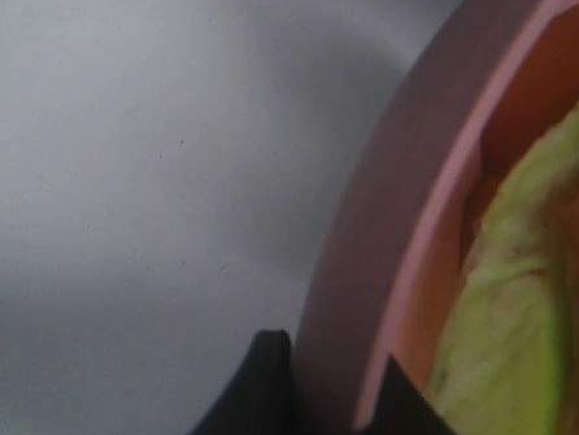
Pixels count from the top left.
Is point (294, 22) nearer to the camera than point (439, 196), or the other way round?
point (439, 196)

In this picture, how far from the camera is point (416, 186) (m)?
0.081 m

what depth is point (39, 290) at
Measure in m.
0.229 m

